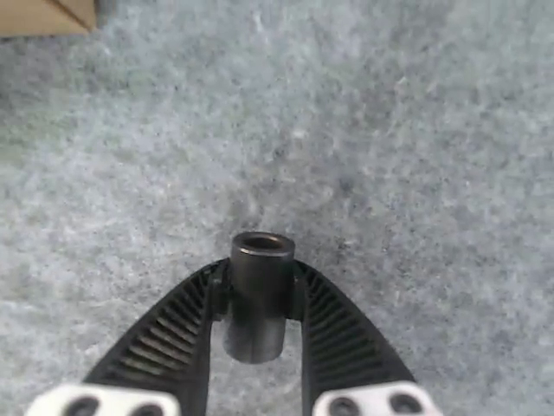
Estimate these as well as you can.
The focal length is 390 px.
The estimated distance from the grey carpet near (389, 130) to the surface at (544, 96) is 0.050 metres.
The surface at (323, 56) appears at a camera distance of 0.123 metres.
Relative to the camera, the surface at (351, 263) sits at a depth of 0.134 metres.
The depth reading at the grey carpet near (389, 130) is 0.127 metres.
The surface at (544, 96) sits 0.126 metres from the camera.
